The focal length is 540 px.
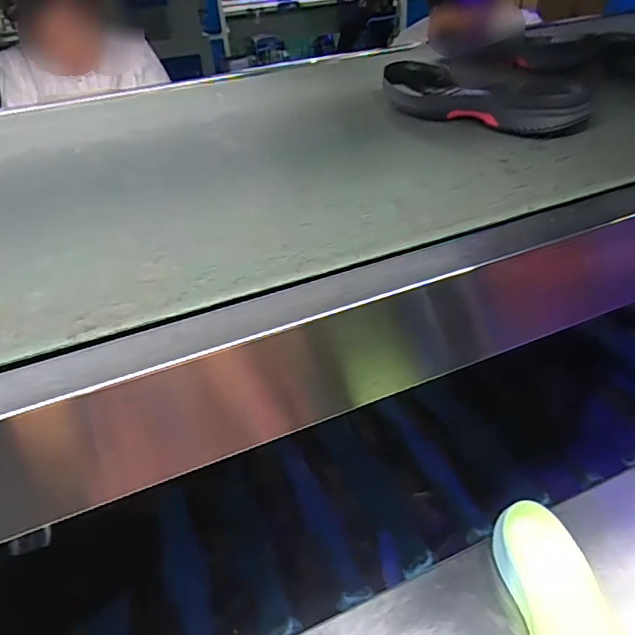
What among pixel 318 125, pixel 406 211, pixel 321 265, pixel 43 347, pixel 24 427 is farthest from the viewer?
pixel 318 125

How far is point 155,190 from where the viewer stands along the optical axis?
568 millimetres

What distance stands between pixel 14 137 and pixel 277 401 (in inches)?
20.73

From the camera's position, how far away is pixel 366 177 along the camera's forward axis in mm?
610

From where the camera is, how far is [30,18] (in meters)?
1.24

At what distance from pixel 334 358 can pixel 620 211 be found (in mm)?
494

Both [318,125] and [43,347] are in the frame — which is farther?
[318,125]

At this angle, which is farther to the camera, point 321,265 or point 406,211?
point 406,211

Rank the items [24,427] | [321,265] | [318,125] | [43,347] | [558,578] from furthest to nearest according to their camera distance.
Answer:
[318,125] → [24,427] → [558,578] → [321,265] → [43,347]

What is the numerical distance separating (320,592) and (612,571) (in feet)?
1.21

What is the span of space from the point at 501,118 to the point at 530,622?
0.56 metres

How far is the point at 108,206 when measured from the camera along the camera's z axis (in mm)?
532

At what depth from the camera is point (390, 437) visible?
851mm

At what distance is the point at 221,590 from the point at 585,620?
45.1cm

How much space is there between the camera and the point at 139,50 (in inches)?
56.32

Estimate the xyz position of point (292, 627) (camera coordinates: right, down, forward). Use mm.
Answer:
(-30, 368, 636)

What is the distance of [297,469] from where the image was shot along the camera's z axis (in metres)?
0.83

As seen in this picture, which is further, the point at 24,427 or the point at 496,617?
the point at 24,427

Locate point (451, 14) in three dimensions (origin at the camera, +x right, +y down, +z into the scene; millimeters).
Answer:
(384, -871, 1538)

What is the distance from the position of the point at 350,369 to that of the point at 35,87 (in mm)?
1174

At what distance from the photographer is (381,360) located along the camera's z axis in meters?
0.84

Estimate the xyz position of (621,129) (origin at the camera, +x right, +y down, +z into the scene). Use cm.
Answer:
(34.6, -21.4, 61.0)

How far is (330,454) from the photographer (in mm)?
857
